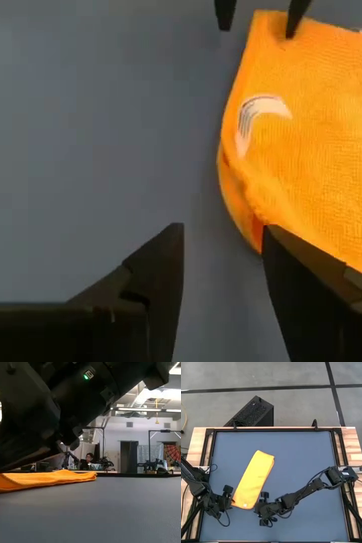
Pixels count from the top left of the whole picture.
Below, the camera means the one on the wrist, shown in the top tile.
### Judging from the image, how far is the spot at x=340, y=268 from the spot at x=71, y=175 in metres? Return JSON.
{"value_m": 0.144}

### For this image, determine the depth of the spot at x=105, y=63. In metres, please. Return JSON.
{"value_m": 0.223}

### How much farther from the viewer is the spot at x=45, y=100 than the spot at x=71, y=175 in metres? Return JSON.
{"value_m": 0.031}

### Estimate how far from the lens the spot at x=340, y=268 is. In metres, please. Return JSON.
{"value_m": 0.071}

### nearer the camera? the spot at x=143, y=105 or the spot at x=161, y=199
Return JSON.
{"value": "spot at x=161, y=199"}

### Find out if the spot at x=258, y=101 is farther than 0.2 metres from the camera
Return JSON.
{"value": false}

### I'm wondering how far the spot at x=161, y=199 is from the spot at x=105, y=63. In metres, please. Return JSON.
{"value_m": 0.113}

